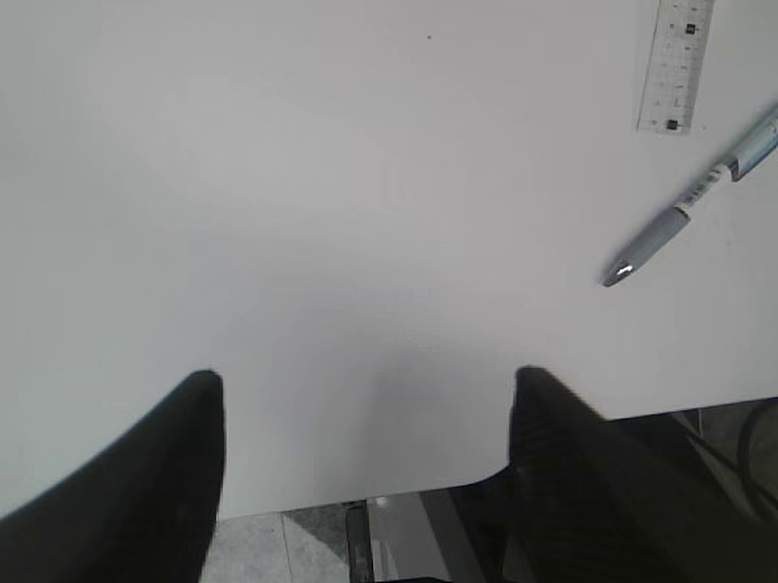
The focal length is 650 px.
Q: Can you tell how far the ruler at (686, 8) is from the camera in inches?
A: 13.8 inches
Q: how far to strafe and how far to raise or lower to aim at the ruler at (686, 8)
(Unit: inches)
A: 6.8 inches right; 2.6 inches up
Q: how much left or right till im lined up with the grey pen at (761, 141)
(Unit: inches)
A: 8.4 inches right
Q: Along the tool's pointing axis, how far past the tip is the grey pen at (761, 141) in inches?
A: 9.8 inches
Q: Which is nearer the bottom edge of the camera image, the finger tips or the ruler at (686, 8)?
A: the finger tips
